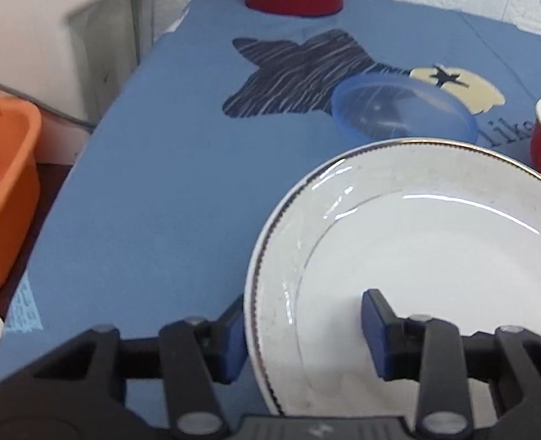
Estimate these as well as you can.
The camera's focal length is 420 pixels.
Operator: How far is the spot at pixel [488, 160] from me, looking through this camera in mm? Digits only.
Robot: 178
Operator: Can you tell me which is farther away, the spot at pixel [279, 274] or the spot at pixel [74, 103]?
Robot: spot at pixel [74, 103]
Operator: distance from camera to the spot at pixel [210, 62] in mm? Digits only.
Robot: 385
Operator: Which is closer to the camera if you compare the spot at pixel [147, 391] and the spot at pixel [207, 48]?
Robot: spot at pixel [147, 391]
Operator: Could you estimate how far the spot at pixel [31, 28] is from the camera in mm? Digits only.
Robot: 391
Operator: how far away is the spot at pixel [279, 274] from the spot at pixel [207, 48]
(Unit: mm) Digits only.
Robot: 334
Operator: Based on this photo, what's the distance between the spot at pixel [488, 160] and the spot at pixel [210, 62] in mm? Digits only.
Robot: 292
